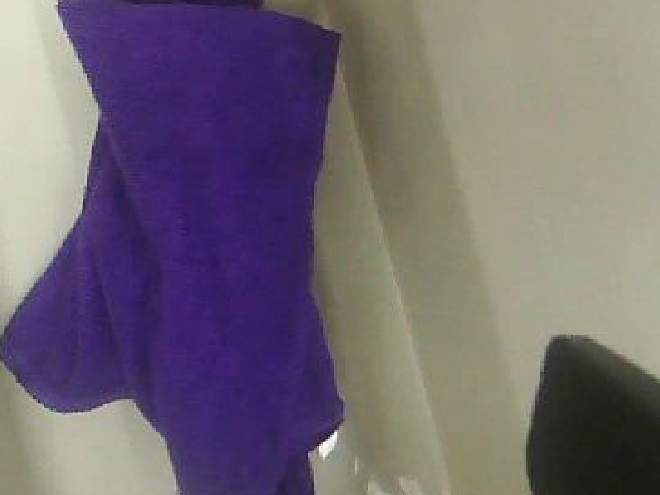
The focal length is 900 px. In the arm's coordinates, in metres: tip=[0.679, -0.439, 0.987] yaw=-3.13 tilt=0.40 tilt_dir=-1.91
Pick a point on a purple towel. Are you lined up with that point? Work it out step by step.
Purple towel: pixel (202, 236)
Going straight down, the gripper lands at: (110, 267)
Error right in the picture ≈ 0.027 m
Error up in the picture ≈ 0.011 m
Picture right, in the arm's axes = (cos(yaw), sin(yaw)) = (cos(-3.13), sin(-3.13)) = (-1.000, -0.012)
Picture up, in the arm's axes = (-sin(yaw), cos(yaw)) = (0.012, -1.000)
Move = error right × picture right + error up × picture up = 0.027 × (-1.000, -0.012) + 0.011 × (0.012, -1.000) = (-0.027, -0.011) m
New position = tip + move = (0.679, -0.439) + (-0.027, -0.011) = (0.652, -0.450) m
Distance to move = √((-0.027)² + (-0.011)²) = 0.029 m
Lined up (within 0.02 m)? 0.029 ≥ 0.02, so no
